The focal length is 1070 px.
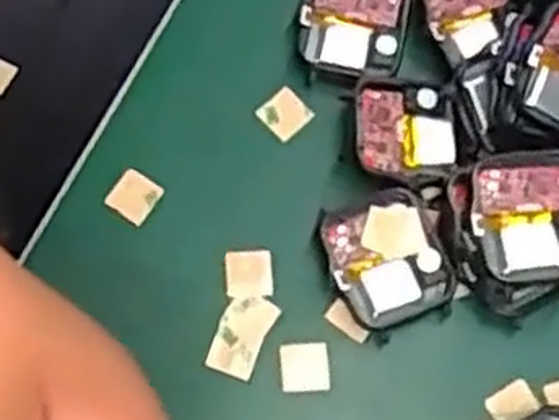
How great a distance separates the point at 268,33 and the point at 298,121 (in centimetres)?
3.5

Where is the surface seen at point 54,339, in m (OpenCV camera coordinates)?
(-0.059, 0.034, 0.278)

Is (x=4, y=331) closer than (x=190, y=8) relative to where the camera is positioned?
Yes

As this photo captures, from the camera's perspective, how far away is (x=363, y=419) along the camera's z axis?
0.351 metres

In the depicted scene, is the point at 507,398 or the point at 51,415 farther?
the point at 507,398

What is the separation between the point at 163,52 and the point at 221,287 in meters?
0.091

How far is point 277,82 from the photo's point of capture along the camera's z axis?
15.12 inches

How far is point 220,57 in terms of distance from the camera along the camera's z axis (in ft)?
1.268

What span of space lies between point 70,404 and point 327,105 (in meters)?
0.157

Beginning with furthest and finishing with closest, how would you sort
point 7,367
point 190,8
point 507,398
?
point 190,8 > point 507,398 > point 7,367

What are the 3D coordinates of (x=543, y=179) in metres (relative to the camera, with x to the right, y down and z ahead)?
(0.085, -0.010, 0.349)

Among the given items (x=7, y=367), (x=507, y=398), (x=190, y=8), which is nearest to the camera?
(x=7, y=367)

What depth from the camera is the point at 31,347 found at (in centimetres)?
27.1

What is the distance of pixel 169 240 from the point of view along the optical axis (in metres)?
0.366

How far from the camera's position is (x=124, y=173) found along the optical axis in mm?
370

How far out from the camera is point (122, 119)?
0.380 meters

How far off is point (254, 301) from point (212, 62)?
90 mm

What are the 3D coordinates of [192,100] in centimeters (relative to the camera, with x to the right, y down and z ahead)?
(-3.1, -4.0, 38.3)

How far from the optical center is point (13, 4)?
50.3cm

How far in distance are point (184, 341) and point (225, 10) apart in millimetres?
124

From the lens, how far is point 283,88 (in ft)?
1.255

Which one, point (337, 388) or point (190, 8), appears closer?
point (337, 388)
